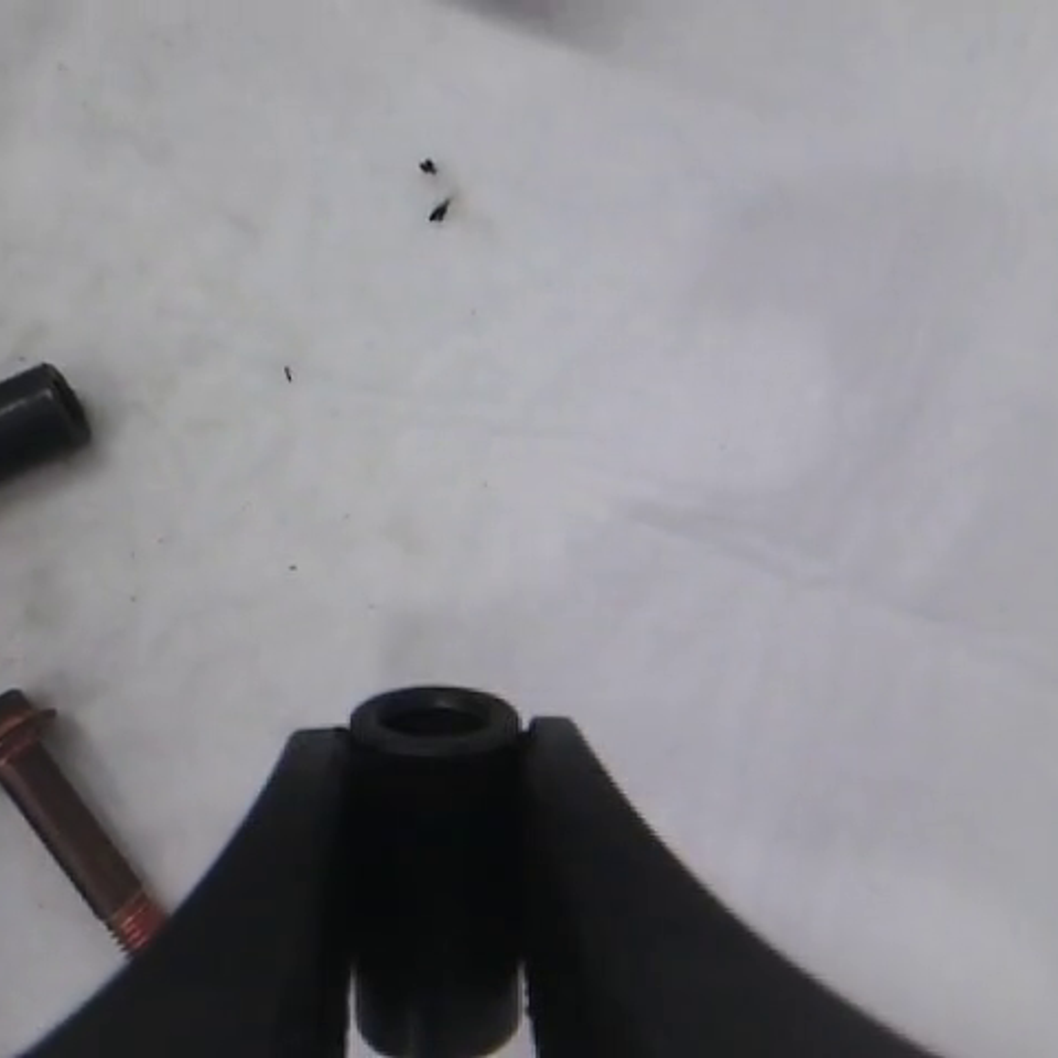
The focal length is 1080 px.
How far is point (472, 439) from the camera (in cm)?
21.4
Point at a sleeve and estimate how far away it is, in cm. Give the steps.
Pixel: (435, 884)
Edge pixels: (353, 872), (520, 873)
Size in the image = √((520 − 353)² + (873 − 872)²) = 167 px
Actual size ≈ 1.6 cm
Distance = focal length × actual size ÷ size in the image = 1080 × 1.6 ÷ 167 = 10.3 cm
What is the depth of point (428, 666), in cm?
21.0
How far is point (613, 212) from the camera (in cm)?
21.9
